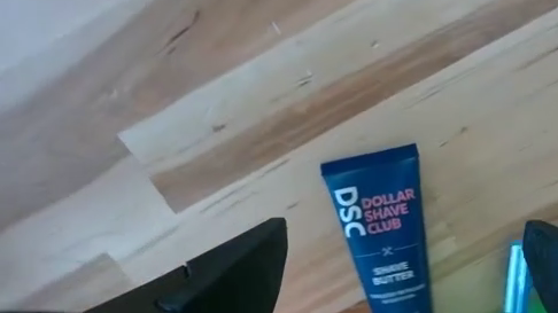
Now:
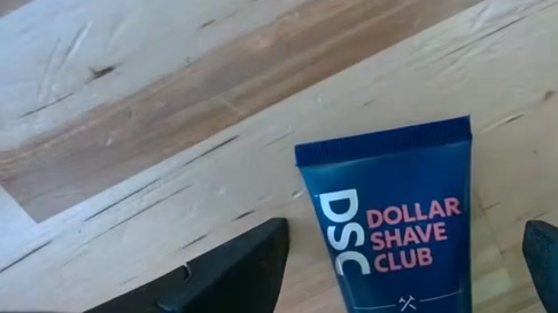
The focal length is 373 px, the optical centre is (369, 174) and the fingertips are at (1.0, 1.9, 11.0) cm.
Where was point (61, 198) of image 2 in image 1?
[191, 198]
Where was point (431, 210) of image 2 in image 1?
[398, 197]
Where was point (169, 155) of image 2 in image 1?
[252, 171]
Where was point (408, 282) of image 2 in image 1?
[387, 239]
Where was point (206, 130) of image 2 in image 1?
[272, 156]
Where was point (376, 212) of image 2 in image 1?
[367, 199]
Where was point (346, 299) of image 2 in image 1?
[351, 251]
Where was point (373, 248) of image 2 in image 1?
[366, 220]
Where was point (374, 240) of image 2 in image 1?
[367, 216]
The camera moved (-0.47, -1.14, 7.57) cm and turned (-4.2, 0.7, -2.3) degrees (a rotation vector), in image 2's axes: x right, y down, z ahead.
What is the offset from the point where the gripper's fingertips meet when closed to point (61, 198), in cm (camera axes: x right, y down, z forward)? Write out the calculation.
In image 1: (191, 198)
Lens distortion: small
With the camera's turn undone = (191, 198) rotated by (4.2, -0.7, 2.3) degrees = (185, 163)
Disparity in x = 185 - 61 = 124 px
Pixels from centre = 185 - 369 = -184 px
Depth = (focal length · move right - pixels from centre · move ahead) / disparity = (373 · (-0.47) - (-184) · 7.57) / 124 = (-175.31 - (-1392.88)) / 124 = 1217.57 / 124 = 9.8 cm
Right of the camera ≈ -8.3 cm
Down from the camera ≈ 0.7 cm
Offset = (right, down, depth) - fingertips = (-8.3, 0.7, 9.8) - (1.0, 1.9, 11.0) = (-9.3, -1.2, -1.2) cm
Between the fingers? no
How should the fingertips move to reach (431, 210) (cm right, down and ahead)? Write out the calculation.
In image 1: (398, 197)
Lens distortion: small
With the camera's turn undone = (398, 197) rotated by (4.2, -0.7, 2.3) degrees = (393, 171)
Disparity in y = 171 - 210 = -39 px
Pixels from centre = 171 - 174 = -3 px
Depth = (focal length · move down - pixels from centre · move ahead) / disparity = (373 · (-1.14) - (-3) · 7.57) / (-39) = (-425.22 - (-22.71)) / (-39) = -402.51 / (-39) = 10.3 cm
Right of the camera = (x - centre x) · depth / focal length = (431 - 369) · 10.3 / 373 = 1.7 cm
Down from the camera = (y - centre y) · depth / focal length = (210 - 174) · 10.3 / 373 = 1.0 cm
Offset = (right, down, depth) - fingertips = (1.7, 1.0, 10.3) - (1.0, 1.9, 11.0) = (0.7, -0.9, -0.7) cm
Between the fingers? maybe
